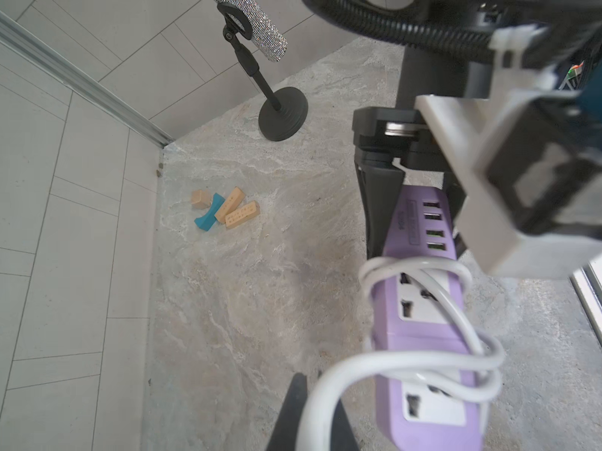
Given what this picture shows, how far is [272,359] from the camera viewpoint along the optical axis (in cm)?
40.7

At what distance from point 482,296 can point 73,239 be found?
0.689 metres

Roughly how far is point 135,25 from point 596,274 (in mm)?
825

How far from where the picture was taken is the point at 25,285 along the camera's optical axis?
421mm

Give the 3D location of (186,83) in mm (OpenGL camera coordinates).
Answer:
(-275, 321, -640)

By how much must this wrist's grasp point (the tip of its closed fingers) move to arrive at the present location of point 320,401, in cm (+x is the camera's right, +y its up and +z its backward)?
(0.1, 0.6, 2.1)

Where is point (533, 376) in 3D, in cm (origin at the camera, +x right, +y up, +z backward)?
(26.5, -16.1, -26.8)

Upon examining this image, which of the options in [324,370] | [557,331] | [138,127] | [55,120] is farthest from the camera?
[138,127]

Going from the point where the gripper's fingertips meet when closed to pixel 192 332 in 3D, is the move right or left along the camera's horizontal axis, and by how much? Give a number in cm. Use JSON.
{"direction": "left", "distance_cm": 21.3}

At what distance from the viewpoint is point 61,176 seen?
0.505m

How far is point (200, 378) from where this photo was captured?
0.455 m

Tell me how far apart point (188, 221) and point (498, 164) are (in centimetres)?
60.2

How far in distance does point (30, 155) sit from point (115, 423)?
0.476 meters

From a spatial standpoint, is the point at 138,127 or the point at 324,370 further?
the point at 138,127

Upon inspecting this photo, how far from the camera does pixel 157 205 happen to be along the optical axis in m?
0.659

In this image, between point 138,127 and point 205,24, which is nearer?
point 205,24

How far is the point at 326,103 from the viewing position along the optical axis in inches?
20.43

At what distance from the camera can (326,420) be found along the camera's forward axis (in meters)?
0.065

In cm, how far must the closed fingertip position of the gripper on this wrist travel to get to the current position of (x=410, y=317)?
7.8

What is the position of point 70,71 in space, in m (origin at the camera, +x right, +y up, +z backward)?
(-0.477, 0.300, -0.562)

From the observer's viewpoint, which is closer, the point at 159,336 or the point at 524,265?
the point at 524,265

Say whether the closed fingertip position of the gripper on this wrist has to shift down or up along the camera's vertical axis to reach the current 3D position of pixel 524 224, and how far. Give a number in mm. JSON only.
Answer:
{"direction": "up", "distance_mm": 55}

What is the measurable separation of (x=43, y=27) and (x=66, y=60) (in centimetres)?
5.6

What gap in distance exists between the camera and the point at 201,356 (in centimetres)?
46.8

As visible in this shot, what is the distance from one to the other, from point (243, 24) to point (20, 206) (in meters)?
0.456

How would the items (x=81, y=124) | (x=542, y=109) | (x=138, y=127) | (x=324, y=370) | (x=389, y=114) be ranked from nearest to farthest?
(x=542, y=109), (x=389, y=114), (x=324, y=370), (x=81, y=124), (x=138, y=127)

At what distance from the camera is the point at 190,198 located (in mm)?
608
